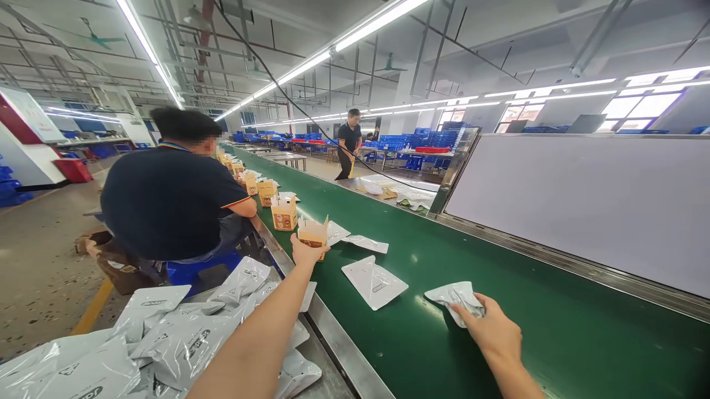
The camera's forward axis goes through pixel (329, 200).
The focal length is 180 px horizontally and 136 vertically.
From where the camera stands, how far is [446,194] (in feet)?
2.445

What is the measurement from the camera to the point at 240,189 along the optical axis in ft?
2.483

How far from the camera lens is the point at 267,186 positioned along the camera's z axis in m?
0.832

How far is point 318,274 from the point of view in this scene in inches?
18.89

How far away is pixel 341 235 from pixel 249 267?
0.952 feet

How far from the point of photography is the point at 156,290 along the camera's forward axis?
1.315ft

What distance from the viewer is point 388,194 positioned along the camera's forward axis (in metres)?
1.072

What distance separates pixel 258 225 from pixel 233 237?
0.249 m

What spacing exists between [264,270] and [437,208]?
2.535 feet

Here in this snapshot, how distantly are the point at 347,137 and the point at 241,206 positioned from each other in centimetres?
238.6

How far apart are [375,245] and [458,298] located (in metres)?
0.246

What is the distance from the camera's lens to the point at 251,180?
40.59 inches

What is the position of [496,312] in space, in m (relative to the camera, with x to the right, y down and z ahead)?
(0.297, 0.263, 0.312)

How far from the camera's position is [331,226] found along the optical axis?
2.140 ft

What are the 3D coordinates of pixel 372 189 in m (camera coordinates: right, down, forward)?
(0.276, -0.113, 1.148)

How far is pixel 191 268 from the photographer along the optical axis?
0.862 meters

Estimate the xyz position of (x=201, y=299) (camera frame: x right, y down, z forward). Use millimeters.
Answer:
(-296, 297, 402)
